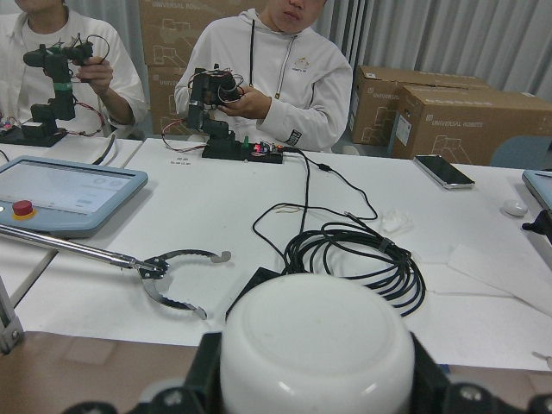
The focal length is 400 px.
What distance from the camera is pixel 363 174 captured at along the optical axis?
0.96 m

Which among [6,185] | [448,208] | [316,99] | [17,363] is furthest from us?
[316,99]

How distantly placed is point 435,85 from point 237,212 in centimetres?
241.2

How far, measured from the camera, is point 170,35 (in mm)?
2541

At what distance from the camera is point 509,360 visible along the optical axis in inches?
21.19

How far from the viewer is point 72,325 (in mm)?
530

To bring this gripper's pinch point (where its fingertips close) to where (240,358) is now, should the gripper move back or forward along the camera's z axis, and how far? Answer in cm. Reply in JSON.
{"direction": "back", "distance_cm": 4.6}

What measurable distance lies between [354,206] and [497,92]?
94.69 inches

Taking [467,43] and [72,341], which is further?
[467,43]

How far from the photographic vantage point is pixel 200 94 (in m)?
0.96

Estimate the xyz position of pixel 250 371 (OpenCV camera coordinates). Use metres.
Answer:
(-0.007, 0.045, 0.110)

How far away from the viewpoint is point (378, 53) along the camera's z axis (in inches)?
120.23

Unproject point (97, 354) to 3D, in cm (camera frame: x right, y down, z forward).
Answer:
(-18.6, 15.2, 41.1)

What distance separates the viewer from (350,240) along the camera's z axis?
72.8cm

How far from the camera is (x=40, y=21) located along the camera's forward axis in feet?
4.09

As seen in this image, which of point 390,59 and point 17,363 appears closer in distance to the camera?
point 17,363

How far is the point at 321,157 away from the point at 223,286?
1.695 ft

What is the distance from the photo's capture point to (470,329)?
0.58 metres

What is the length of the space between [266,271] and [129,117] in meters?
0.97

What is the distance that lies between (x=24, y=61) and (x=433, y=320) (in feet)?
3.28

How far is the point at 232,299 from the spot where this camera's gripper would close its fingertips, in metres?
0.45

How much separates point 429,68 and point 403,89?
2.029 feet

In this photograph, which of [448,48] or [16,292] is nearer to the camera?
[16,292]

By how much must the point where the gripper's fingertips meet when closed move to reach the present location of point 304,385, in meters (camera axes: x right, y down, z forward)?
(-0.005, -0.012, -0.057)

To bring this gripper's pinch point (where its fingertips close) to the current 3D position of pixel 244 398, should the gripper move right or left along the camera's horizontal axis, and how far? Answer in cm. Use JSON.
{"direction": "left", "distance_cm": 2.1}

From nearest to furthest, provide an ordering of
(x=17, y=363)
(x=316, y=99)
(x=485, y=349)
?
(x=17, y=363), (x=485, y=349), (x=316, y=99)

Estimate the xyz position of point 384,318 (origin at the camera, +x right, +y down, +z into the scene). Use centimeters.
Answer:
(3.4, 3.6, 12.8)
